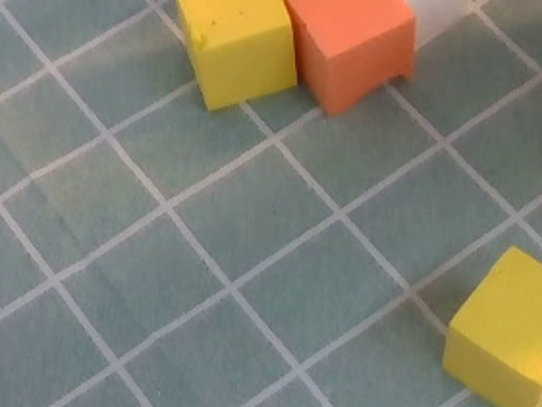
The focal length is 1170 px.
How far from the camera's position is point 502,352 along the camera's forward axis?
0.352 metres

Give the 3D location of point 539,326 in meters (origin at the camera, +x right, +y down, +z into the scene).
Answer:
(0.082, 0.038, 0.355)

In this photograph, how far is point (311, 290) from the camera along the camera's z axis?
40.6cm

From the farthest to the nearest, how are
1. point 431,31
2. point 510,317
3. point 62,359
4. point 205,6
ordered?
point 431,31 → point 205,6 → point 62,359 → point 510,317

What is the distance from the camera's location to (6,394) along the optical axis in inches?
15.53

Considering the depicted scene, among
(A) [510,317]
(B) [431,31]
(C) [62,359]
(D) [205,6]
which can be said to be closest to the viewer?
(A) [510,317]

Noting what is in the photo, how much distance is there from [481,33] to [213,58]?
0.108m

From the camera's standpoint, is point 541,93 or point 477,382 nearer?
point 477,382

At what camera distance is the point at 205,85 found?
1.426ft

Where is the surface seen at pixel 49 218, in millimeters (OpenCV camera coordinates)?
(-80, 6, 428)

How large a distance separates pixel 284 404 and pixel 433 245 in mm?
78

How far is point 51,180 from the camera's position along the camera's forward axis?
1.434 feet

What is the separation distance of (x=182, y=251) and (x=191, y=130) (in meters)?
0.051

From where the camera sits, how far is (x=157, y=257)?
41.7 centimetres

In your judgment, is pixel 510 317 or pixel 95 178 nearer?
pixel 510 317

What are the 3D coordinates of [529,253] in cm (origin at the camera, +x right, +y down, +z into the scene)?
(9.0, 1.7, 40.8)

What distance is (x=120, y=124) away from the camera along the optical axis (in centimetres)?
44.8

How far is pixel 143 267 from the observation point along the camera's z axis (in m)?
0.416

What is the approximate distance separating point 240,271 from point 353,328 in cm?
4.6

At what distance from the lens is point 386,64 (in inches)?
17.04

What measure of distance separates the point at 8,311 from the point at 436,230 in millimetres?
153

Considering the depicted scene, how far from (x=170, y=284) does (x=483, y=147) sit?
12.5 cm

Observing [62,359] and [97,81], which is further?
[97,81]
